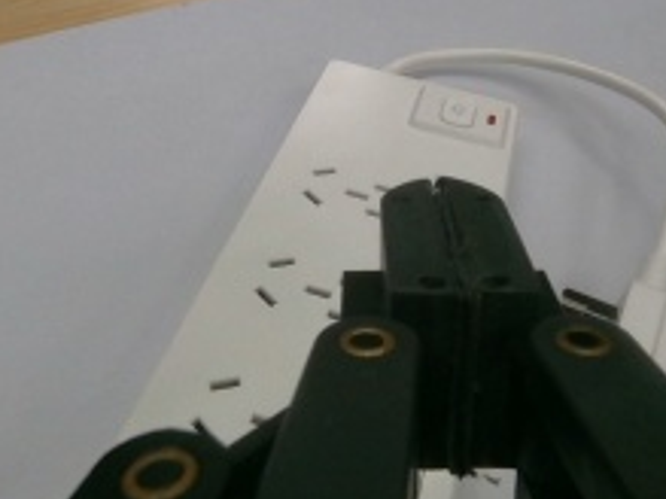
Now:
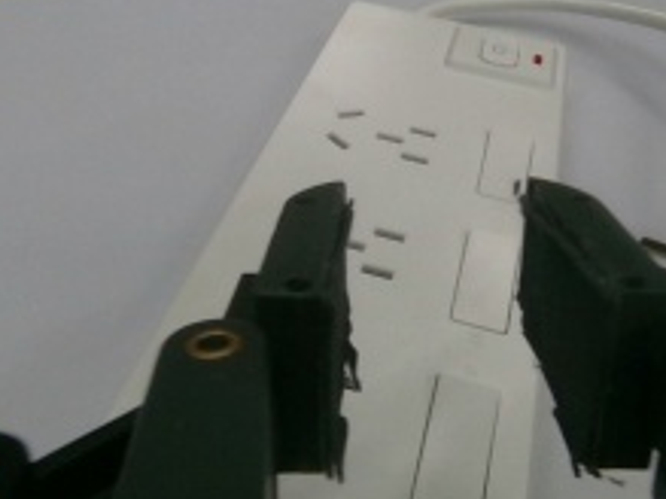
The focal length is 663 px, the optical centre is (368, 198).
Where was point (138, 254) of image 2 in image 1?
[139, 292]
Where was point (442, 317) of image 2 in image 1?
hidden
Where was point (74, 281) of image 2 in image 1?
[84, 317]
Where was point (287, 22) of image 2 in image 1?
[273, 72]
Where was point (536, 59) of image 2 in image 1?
[490, 119]
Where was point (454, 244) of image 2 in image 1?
hidden
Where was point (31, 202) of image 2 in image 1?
[46, 244]
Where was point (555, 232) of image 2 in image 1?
on the gripper
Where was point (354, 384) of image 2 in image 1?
hidden
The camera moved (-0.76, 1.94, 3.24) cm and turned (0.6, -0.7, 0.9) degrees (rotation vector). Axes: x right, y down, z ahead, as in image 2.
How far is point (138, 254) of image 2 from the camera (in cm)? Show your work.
In image 1: (139, 292)
Lens distortion: small
Corrected for the turn = (139, 292) rotated by (-0.6, 0.7, -0.9) degrees = (149, 302)
Parallax in y = 302 - 254 = 48 px
Pixels from centre = 302 - 198 = 104 px
Depth = (focal length * move down - pixels from centre * move ahead) / parallax = (663 * 1.94 - 104 * 3.24) / 48 = (1286.22 - 336.96) / 48 = 949.26 / 48 = 19.8 cm
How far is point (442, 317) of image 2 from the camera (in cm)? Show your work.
In image 1: hidden, so can't triangulate
Depth ~ 15.5 cm
